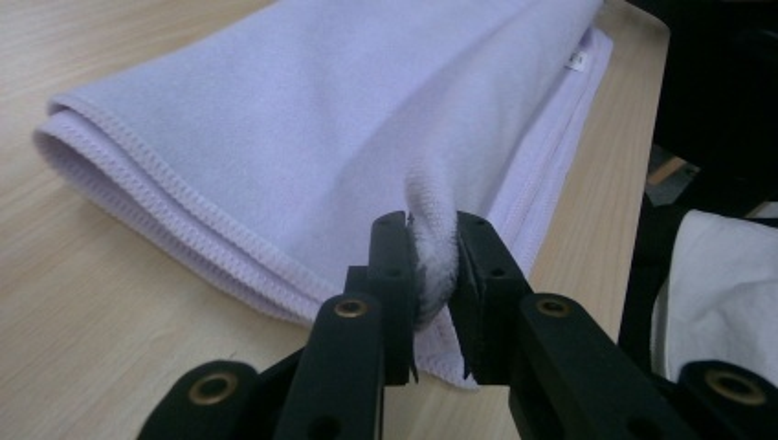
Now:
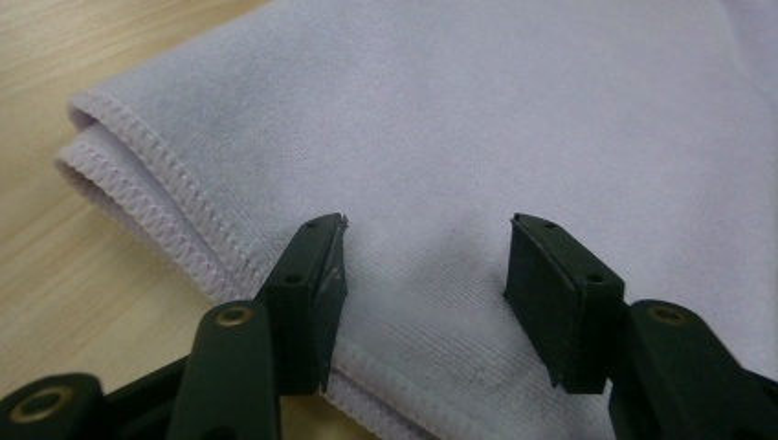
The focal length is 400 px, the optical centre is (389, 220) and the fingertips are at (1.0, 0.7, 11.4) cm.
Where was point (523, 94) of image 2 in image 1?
[395, 99]
